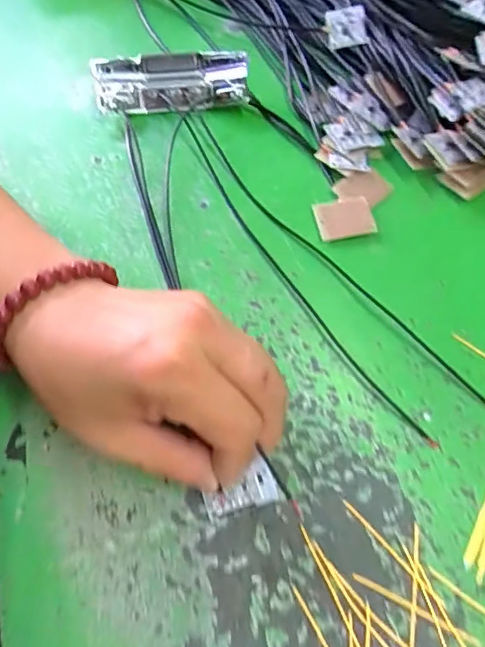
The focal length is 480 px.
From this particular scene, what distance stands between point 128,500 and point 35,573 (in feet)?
0.153

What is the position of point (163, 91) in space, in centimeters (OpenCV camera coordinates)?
(-5.2, -15.3, 31.5)

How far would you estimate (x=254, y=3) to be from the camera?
36.9cm

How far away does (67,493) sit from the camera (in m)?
0.214

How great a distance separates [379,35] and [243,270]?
203 mm

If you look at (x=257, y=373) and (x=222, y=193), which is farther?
(x=222, y=193)

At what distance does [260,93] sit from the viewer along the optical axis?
0.329 m

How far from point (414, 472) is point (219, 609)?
4.05 inches

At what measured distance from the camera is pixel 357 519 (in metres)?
0.209

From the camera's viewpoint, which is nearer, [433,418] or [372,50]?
[433,418]

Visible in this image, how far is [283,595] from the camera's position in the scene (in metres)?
0.198

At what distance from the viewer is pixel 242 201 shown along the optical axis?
11.30 inches

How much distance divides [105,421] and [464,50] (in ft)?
0.989

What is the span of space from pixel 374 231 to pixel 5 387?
0.213 m

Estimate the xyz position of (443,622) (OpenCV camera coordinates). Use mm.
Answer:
(81, 120, 192)

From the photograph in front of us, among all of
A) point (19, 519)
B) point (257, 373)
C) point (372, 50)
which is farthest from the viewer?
point (372, 50)

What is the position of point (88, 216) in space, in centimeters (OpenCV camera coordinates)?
(-9.1, -6.3, 28.1)

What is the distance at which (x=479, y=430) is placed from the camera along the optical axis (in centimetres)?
22.6

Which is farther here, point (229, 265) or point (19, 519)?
point (229, 265)

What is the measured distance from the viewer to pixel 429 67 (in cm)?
31.2

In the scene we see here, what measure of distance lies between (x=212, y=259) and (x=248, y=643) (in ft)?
0.597

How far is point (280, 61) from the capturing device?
34.5 centimetres

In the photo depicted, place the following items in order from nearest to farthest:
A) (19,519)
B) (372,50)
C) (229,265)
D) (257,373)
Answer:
(257,373) < (19,519) < (229,265) < (372,50)
